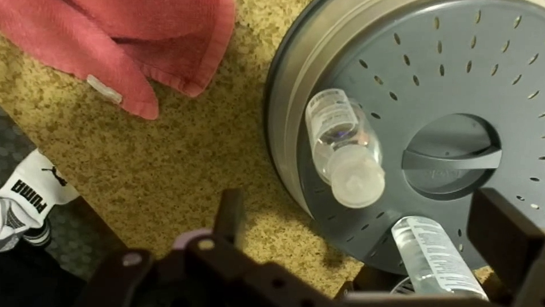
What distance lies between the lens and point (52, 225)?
61.7cm

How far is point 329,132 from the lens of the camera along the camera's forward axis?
21.0cm

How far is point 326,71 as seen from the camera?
0.27 meters

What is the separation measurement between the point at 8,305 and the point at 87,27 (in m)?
0.50

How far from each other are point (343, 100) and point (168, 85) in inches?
6.48

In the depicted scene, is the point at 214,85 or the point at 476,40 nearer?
the point at 476,40

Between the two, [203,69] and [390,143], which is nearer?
[390,143]

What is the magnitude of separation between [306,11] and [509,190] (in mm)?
198

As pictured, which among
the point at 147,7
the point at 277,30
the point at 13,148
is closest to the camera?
the point at 147,7

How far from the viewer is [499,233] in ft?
0.45

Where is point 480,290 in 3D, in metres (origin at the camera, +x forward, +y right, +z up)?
(0.237, 0.120, -0.079)

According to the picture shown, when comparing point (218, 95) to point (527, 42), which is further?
point (218, 95)

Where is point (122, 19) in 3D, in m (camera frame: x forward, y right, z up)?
(0.292, -0.102, 0.092)

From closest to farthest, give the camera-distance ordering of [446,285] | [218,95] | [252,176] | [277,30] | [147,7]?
[446,285] < [147,7] < [277,30] < [218,95] < [252,176]

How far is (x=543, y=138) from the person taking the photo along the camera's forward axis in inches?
10.92

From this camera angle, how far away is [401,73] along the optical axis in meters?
0.26

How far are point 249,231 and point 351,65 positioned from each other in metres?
0.21

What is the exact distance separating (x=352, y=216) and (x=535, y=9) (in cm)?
17.2

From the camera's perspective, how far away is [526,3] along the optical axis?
24.4cm

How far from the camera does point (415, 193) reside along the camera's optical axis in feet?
0.97

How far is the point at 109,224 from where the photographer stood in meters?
0.41

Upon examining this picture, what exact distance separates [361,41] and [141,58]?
7.01 inches

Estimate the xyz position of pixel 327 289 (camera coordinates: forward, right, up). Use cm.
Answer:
(43.9, 5.8, -14.4)
